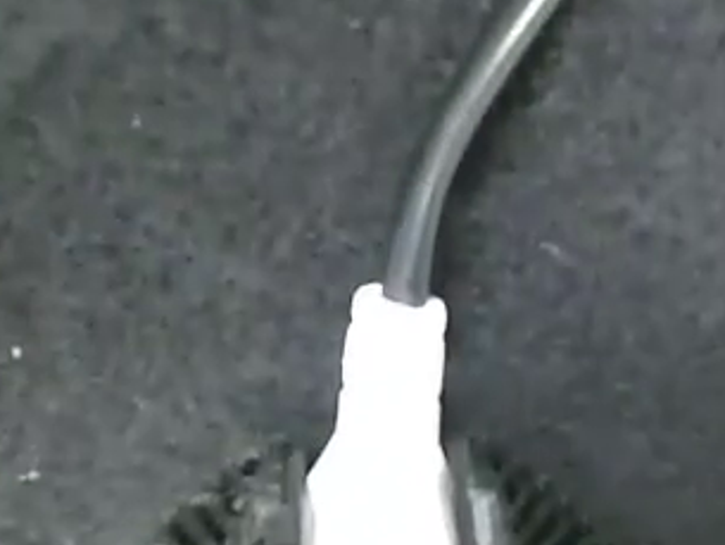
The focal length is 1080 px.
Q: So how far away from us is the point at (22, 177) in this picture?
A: around 4.4 in
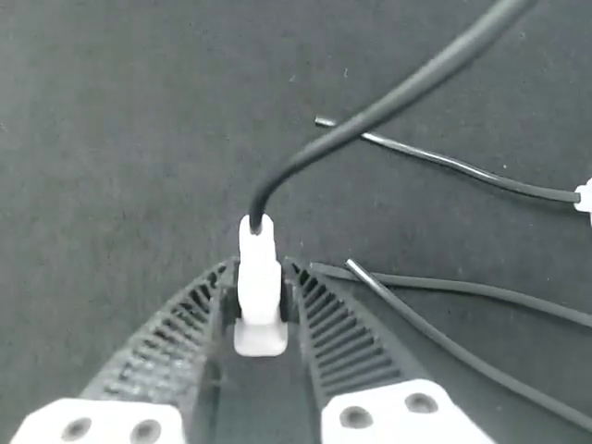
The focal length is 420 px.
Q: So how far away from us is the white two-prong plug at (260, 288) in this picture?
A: around 4.7 in
